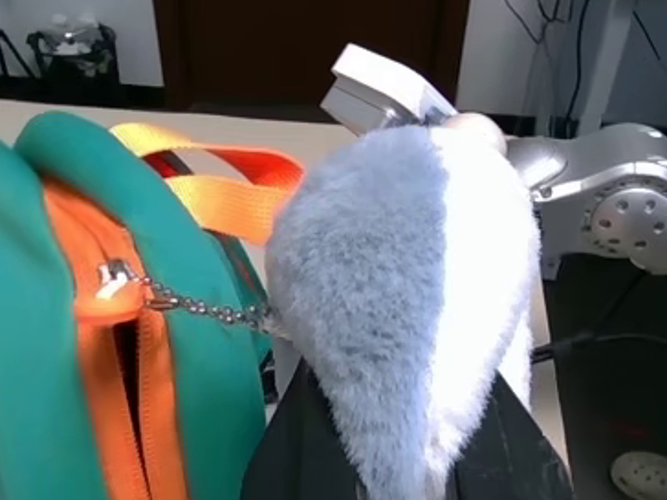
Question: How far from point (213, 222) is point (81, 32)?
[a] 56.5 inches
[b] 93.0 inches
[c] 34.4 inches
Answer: b

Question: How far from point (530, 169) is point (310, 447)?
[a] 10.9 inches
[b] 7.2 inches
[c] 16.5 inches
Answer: a

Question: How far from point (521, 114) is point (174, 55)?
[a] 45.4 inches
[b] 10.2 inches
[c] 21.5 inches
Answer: a

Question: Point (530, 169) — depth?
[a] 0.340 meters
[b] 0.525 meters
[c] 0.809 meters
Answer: a

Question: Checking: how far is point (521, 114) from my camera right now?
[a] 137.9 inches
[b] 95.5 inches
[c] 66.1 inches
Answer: b

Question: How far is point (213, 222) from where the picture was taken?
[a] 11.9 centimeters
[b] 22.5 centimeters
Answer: b

